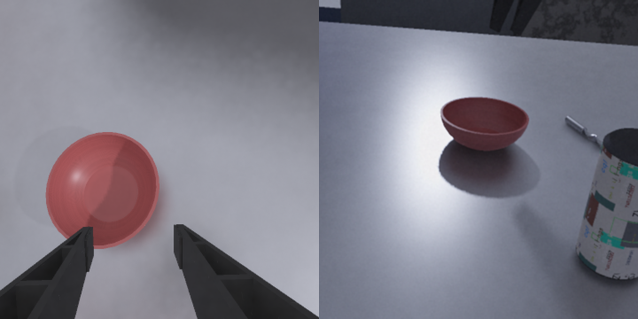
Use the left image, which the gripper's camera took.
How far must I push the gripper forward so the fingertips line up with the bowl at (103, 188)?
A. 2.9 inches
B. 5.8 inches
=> B
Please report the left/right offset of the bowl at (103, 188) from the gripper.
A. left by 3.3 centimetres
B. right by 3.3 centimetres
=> A
